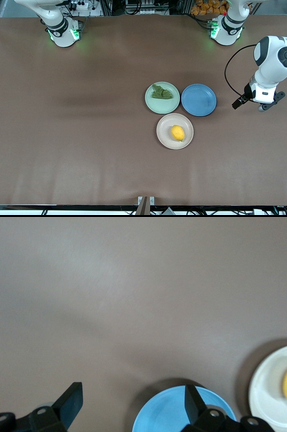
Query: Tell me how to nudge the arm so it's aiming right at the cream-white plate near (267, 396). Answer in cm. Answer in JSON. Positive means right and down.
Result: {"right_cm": 24.7, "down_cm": 9.0}
